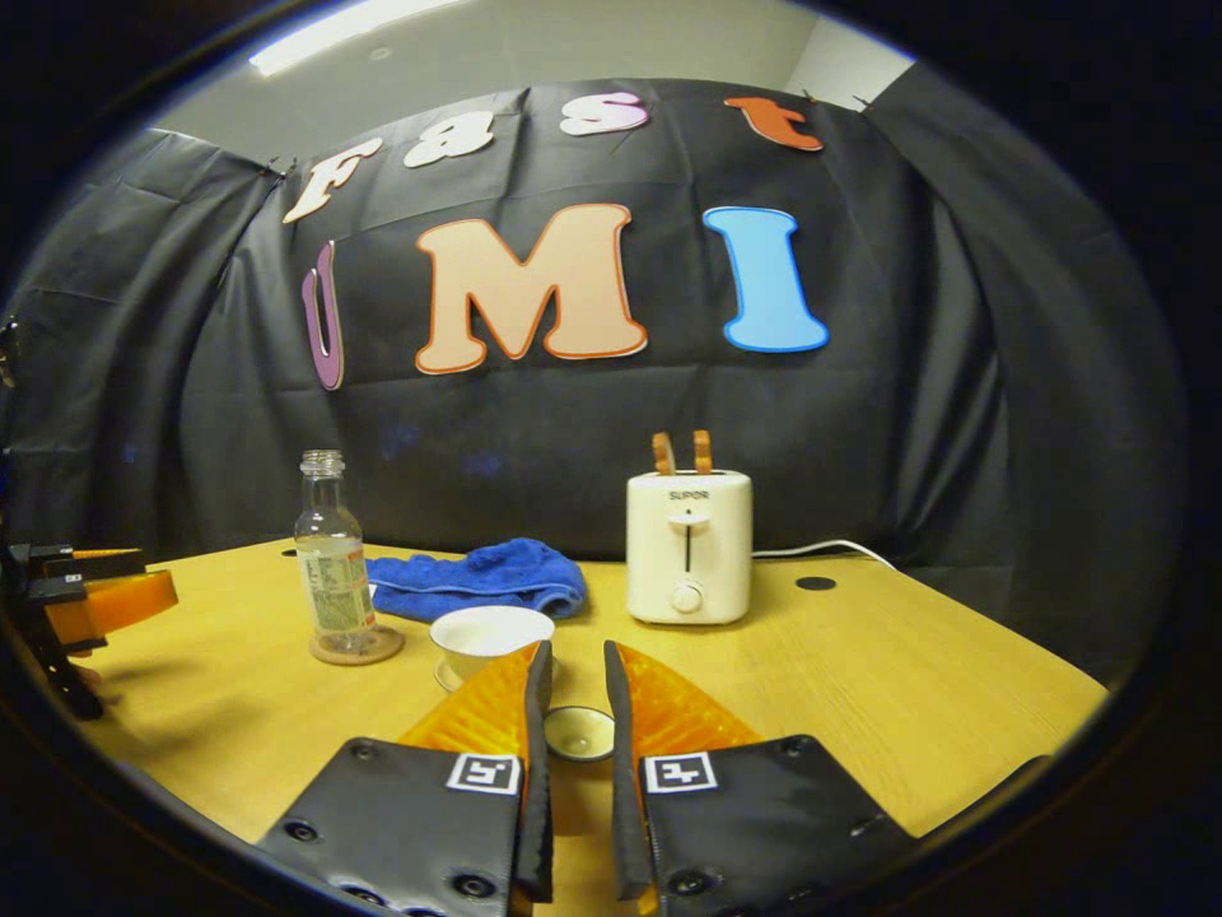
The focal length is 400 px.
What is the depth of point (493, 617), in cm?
30.3
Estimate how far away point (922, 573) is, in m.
0.50
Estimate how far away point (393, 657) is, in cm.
30.8
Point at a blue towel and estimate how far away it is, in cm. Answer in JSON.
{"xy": [516, 571], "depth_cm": 46.2}
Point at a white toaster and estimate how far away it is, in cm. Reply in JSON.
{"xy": [686, 507], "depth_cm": 36.7}
